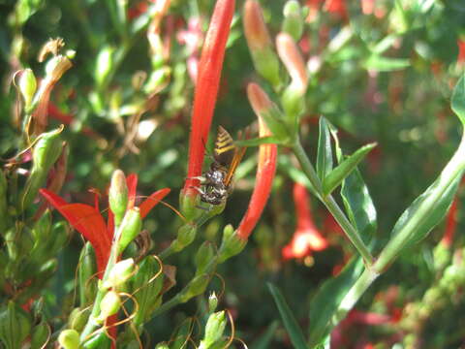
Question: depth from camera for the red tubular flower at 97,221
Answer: Around 17.5 centimeters

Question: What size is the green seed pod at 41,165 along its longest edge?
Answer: Around 1.7 centimeters

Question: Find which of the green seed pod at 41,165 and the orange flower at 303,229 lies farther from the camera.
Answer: The orange flower

